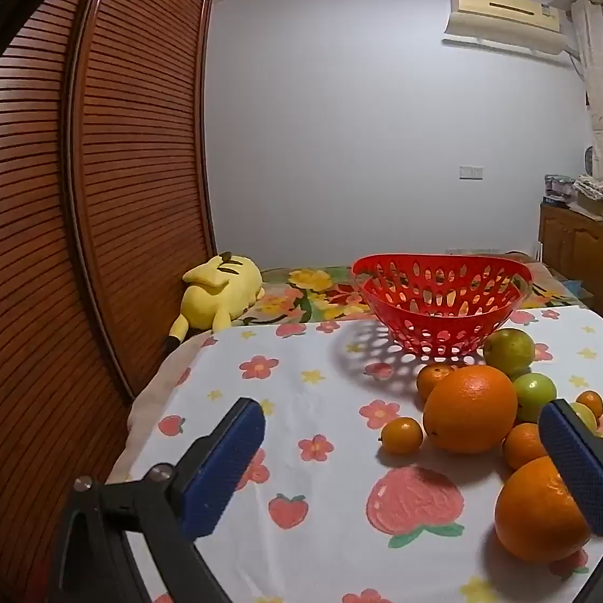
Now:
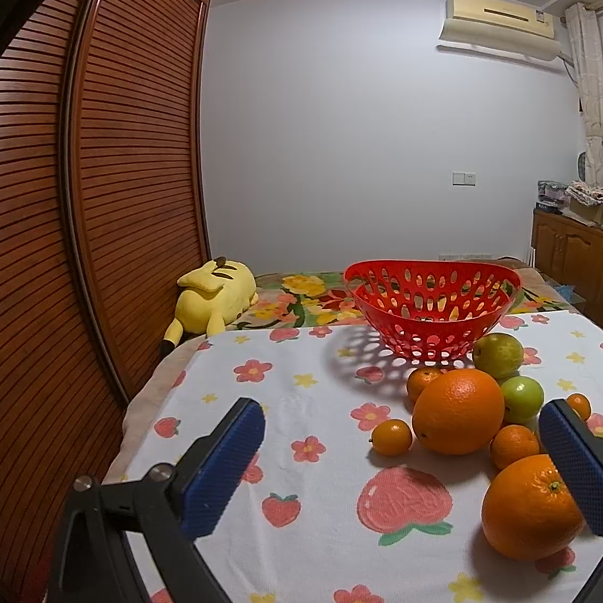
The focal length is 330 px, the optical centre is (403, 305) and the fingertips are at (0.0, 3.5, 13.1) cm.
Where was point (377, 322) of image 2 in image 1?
[386, 317]
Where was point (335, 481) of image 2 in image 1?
[344, 481]
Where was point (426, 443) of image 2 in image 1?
[437, 441]
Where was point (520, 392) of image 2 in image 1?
[532, 389]
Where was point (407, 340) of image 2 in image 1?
[416, 335]
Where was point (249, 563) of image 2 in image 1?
[257, 567]
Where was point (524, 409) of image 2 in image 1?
[536, 406]
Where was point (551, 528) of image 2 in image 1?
[567, 530]
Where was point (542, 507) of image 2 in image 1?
[559, 509]
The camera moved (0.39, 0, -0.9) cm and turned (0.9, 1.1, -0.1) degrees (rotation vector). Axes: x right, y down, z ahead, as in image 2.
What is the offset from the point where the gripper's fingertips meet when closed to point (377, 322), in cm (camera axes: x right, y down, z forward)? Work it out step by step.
Match in image 1: (386, 317)
Lens distortion: small
With the camera's turn undone = (386, 317) rotated by (-0.9, -1.1, 0.1) degrees = (380, 322)
Parallax in x = 380 - 377 = 3 px, too small to triangulate
Depth by eye: about 39.1 cm
Right of the camera = (x - centre x) * depth / focal length = (377 - 403) * 39.1 / 330 = -3.1 cm
Down from the camera = (y - centre y) * depth / focal length = (322 - 305) * 39.1 / 330 = 2.0 cm
From the fingertips = (right, down, depth) - fingertips = (-3.1, 2.0, 39.1) - (0.0, 3.5, 13.1) = (-3.1, -1.5, 26.0) cm
Between the fingers? no
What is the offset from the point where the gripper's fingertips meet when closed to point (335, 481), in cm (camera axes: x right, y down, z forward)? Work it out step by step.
Match in image 1: (344, 481)
Lens distortion: too large to triangulate
Depth by eye: about 25.8 cm
Right of the camera: about -6.0 cm
Down from the camera: about 15.6 cm
From the fingertips = (right, down, depth) - fingertips = (-6.0, 15.6, 25.8) - (0.0, 3.5, 13.1) = (-6.0, 12.1, 12.7) cm
Between the fingers? no
